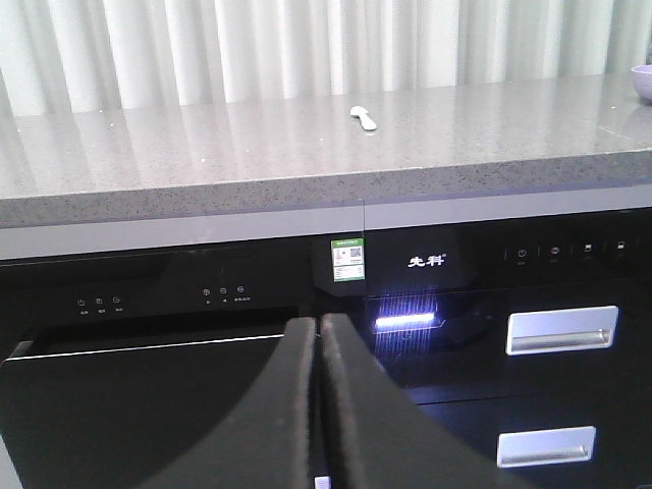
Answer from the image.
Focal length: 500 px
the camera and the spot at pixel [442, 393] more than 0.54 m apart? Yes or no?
yes
